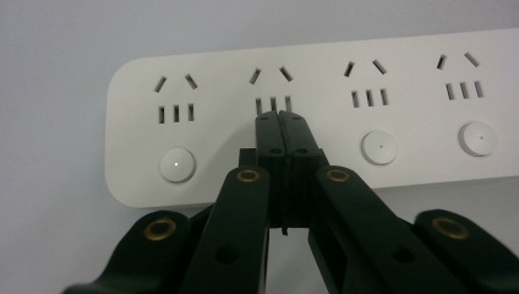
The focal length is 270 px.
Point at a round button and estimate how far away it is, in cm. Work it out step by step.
Location: (178, 161)
Edge pixels: (159, 165), (194, 165)
Size in the image = 194 − 159 = 35 px
Real size ≈ 1.4 cm
Depth = focal length × real size ÷ size in the image = 270 × 1.4 ÷ 35 = 10.8 cm
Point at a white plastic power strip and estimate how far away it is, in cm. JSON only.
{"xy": [405, 101], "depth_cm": 11.5}
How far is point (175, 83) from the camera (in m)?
0.12
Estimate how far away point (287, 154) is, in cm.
8.0
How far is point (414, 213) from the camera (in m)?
0.14
